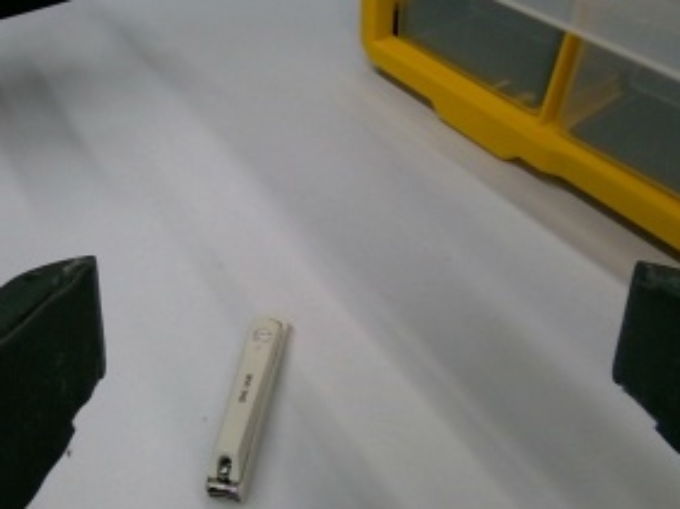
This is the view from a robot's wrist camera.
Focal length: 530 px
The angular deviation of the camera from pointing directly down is 40 deg.
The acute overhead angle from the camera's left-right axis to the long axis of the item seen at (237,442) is 81 deg.
